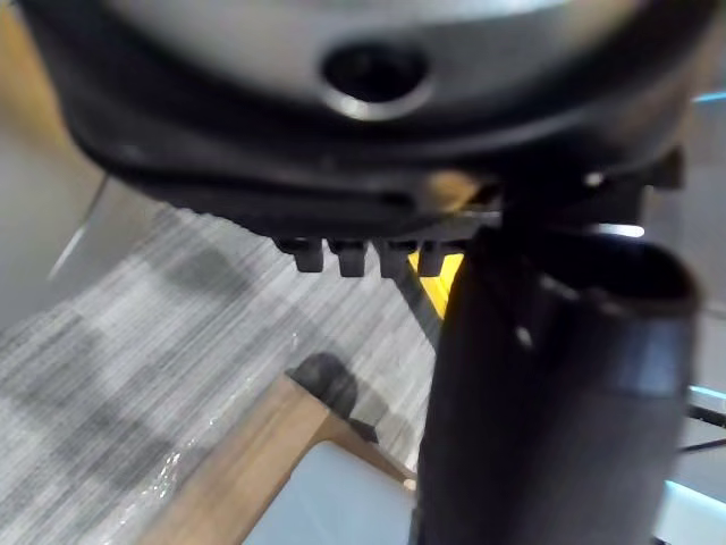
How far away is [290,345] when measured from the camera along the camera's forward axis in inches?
29.81

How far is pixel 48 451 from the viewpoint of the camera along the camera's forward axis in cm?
51.6

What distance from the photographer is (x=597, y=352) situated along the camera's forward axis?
44 millimetres

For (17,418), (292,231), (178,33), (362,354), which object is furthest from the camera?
(362,354)

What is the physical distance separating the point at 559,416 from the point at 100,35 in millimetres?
74

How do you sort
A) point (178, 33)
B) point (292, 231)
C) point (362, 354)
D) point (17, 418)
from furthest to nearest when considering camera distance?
point (362, 354) > point (17, 418) > point (292, 231) > point (178, 33)

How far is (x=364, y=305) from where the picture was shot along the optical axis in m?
0.871

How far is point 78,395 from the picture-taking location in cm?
52.8

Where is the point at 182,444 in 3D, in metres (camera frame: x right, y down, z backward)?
(-0.373, 0.293, -0.649)

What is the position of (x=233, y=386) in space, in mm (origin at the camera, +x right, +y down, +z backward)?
(-293, 194, -689)

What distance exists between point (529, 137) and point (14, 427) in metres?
0.738

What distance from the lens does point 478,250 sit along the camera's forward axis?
6.2 centimetres

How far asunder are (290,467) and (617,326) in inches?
23.41

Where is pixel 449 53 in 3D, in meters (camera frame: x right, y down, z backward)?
(0.009, -0.029, -0.041)

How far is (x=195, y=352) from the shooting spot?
2.058 ft

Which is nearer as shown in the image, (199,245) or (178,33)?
(178,33)

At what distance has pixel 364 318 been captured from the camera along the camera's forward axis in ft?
2.888

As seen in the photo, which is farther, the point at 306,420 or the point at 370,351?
the point at 370,351

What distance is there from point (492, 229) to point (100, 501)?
805mm

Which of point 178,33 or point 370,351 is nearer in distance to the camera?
point 178,33

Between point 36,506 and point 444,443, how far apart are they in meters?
0.778

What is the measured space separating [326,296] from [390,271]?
2.213 ft

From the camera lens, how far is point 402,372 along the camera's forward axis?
1036mm
